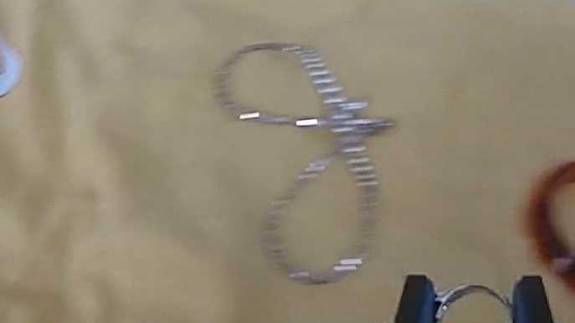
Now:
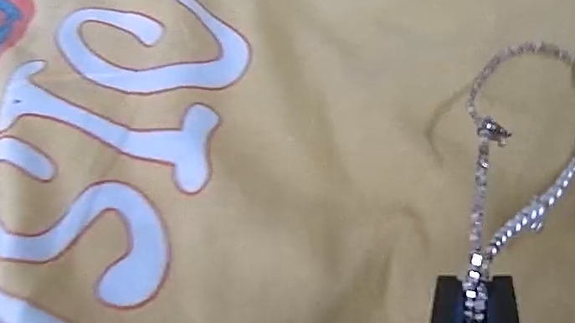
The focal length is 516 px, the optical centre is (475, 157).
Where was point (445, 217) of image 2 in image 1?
[110, 198]
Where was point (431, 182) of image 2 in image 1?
[112, 169]
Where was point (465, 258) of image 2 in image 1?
[123, 231]
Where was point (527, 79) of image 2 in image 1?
[212, 86]
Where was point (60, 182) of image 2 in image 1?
out of view
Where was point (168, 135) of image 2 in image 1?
out of view
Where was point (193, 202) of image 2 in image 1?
out of view
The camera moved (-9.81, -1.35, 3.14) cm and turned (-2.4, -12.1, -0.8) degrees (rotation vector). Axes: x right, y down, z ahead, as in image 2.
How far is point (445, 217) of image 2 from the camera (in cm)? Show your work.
Same point in image 1: (110, 198)
Lens distortion: too large to triangulate
Estimated depth ≈ 16.9 cm
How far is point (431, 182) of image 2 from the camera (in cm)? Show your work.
Same point in image 1: (112, 169)
Lens distortion: too large to triangulate
Estimated depth ≈ 17.6 cm
